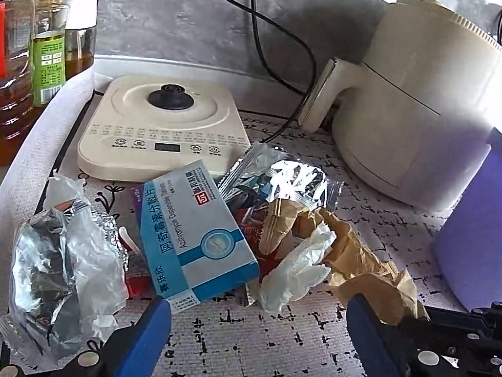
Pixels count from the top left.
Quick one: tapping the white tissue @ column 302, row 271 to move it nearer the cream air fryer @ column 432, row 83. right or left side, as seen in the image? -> left
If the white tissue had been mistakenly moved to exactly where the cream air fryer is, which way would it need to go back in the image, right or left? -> left
